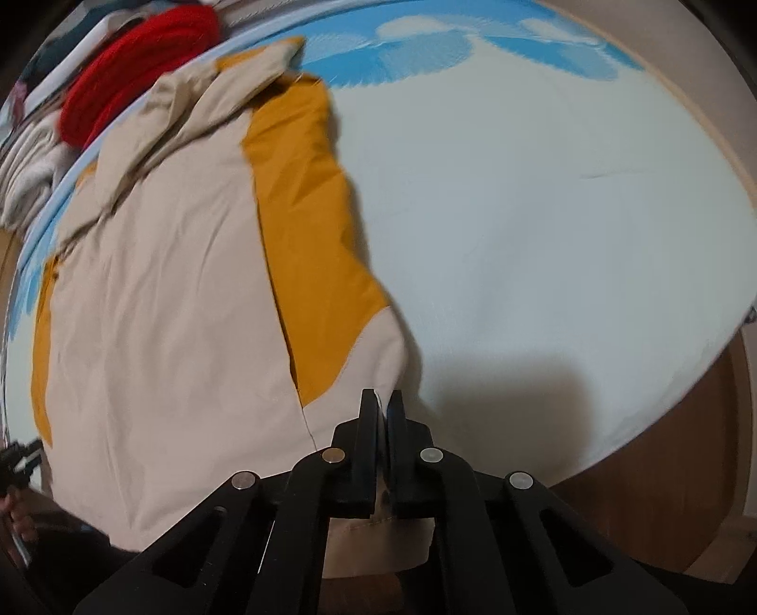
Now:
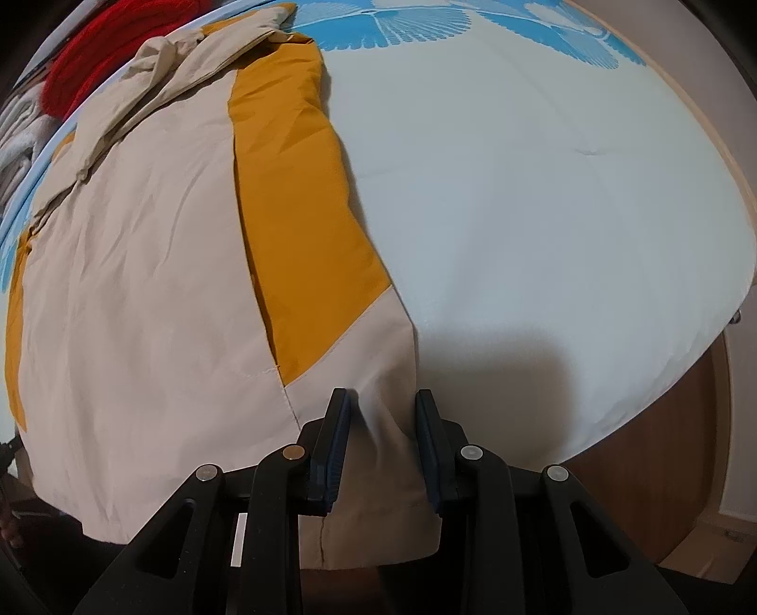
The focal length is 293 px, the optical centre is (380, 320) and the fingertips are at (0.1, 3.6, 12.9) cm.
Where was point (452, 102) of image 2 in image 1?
[460, 137]
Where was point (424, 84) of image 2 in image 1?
[431, 119]
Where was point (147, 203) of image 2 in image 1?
[174, 239]
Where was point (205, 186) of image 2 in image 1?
[231, 226]
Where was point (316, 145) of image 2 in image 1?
[330, 192]
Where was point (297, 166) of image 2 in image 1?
[316, 214]
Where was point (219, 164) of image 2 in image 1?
[242, 206]
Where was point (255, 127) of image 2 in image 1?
[272, 172]
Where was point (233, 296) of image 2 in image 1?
[261, 327]
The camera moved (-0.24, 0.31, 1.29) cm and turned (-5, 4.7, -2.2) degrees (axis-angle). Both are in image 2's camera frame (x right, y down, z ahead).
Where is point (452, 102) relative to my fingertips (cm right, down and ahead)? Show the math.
In image 1: (460, 137)
Lens distortion: too large to triangulate
Estimated depth: about 17.6 cm
Right of the camera: about 5.6 cm
Down from the camera: about -17.0 cm
Offset = (right, down, depth) - fingertips = (5.6, -17.0, 17.6) - (0.1, 3.6, 12.9) = (5.5, -20.6, 4.7) cm
Between the fingers? no
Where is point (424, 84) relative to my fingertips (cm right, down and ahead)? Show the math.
In image 1: (431, 119)
Lens distortion: too large to triangulate
Estimated depth: about 18.2 cm
Right of the camera: about 3.7 cm
Down from the camera: about -19.7 cm
Offset = (right, down, depth) - fingertips = (3.7, -19.7, 18.2) - (0.1, 3.6, 12.9) = (3.6, -23.3, 5.3) cm
Between the fingers? no
